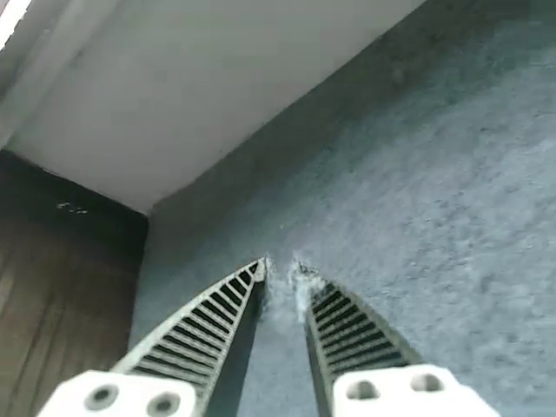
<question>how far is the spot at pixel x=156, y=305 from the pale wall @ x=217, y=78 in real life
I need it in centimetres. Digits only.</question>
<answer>29.9</answer>
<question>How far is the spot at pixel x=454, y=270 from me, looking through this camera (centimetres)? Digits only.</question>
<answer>28.0</answer>
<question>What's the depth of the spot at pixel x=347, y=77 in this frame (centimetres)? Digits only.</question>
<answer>42.2</answer>
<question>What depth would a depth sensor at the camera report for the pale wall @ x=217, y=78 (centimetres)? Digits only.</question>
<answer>48.9</answer>
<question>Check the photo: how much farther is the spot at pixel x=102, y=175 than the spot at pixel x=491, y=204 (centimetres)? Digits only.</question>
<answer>31.0</answer>
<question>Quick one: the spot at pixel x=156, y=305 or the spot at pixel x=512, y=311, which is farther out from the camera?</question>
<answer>spot at pixel x=156, y=305</answer>
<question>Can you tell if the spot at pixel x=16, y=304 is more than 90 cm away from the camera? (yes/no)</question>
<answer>no</answer>
